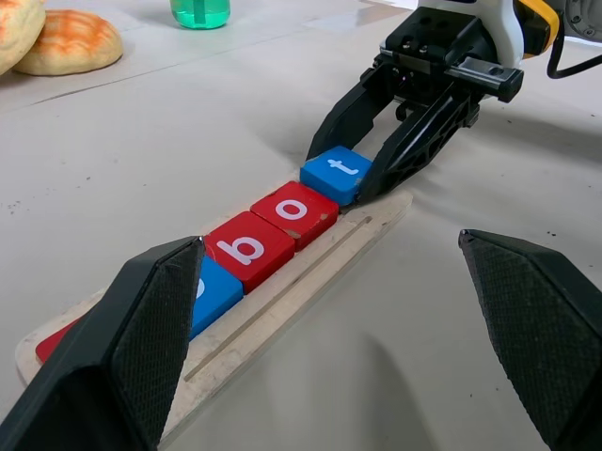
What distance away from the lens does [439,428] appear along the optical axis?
4.52 inches

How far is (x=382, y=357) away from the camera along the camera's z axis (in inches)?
5.27

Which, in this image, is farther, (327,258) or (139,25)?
(139,25)

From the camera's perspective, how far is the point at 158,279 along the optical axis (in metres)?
0.074

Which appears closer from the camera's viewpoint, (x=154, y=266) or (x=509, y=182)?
(x=154, y=266)

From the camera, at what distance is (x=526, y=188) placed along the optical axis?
0.221 m

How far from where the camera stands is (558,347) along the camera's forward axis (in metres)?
0.066

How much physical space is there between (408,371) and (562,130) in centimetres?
25.5

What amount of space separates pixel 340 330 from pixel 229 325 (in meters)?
0.041

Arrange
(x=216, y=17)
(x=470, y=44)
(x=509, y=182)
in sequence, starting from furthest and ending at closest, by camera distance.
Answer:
(x=216, y=17)
(x=509, y=182)
(x=470, y=44)

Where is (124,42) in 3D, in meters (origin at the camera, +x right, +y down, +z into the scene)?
(-0.190, -0.196, 0.391)

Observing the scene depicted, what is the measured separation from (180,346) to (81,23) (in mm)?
359

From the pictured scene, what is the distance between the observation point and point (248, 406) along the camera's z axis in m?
0.117

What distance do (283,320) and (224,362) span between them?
0.026 meters

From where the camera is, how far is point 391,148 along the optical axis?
186 mm

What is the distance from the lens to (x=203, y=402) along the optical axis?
0.116 metres

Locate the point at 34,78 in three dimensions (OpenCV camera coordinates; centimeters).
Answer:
(-22.7, -12.6, 31.0)

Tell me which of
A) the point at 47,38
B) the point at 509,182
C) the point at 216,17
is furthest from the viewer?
the point at 216,17

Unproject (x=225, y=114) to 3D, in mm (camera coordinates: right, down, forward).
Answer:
(-57, -83, 273)

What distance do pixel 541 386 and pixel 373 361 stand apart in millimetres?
68

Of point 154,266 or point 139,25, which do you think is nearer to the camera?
point 154,266

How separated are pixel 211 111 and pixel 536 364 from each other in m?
0.260

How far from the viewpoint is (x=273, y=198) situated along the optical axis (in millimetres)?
182
